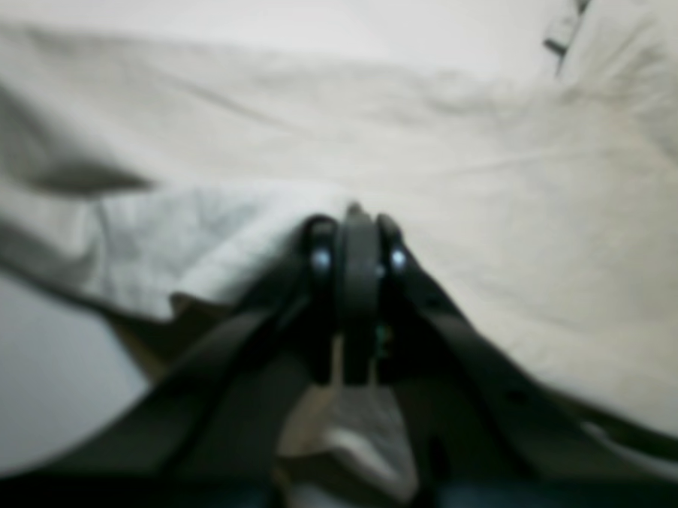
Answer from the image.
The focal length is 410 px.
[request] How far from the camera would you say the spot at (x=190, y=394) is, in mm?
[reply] 61 mm
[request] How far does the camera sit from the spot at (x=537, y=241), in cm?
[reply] 26.5 cm
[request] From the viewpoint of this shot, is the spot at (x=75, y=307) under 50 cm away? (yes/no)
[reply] Yes
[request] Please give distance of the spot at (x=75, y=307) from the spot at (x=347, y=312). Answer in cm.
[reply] 19.3 cm
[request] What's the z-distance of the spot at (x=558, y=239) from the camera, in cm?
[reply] 26.8 cm
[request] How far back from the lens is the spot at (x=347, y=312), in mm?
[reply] 98 mm
